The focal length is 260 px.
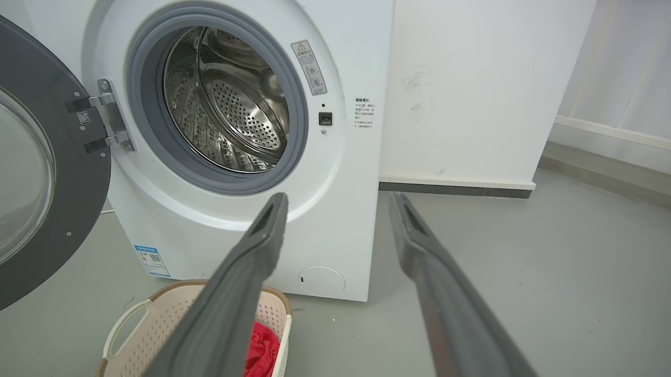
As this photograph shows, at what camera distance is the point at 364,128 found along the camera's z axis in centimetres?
41.9

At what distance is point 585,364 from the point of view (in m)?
0.530

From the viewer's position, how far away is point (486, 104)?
3.007 ft

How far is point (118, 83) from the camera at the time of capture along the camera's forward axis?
0.465 m

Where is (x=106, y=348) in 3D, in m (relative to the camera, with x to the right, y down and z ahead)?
(-0.376, 0.270, 0.418)

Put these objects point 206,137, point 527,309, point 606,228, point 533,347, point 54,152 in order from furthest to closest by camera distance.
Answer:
point 606,228
point 206,137
point 527,309
point 533,347
point 54,152

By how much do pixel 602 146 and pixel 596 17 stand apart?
64.3 cm

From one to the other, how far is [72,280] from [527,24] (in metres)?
1.593

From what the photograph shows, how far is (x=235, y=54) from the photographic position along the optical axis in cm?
76.3

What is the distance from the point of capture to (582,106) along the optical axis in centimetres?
125.3

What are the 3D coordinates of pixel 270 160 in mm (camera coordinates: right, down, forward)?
(-207, -90, 879)

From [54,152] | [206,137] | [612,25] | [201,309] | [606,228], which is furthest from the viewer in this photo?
[612,25]

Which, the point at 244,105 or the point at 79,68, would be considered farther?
the point at 244,105

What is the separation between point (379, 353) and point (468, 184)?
776 millimetres

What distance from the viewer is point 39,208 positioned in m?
0.399

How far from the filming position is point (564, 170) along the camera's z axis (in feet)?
4.142

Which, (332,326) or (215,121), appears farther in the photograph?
(215,121)

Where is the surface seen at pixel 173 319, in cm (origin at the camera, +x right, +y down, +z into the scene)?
(-33.7, 28.1, 54.5)

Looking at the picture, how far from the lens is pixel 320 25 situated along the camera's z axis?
1.166ft

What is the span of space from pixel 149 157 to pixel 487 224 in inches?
41.30

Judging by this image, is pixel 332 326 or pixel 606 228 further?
pixel 606 228

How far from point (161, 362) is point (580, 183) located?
163.8 cm

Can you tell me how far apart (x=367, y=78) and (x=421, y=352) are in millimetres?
571
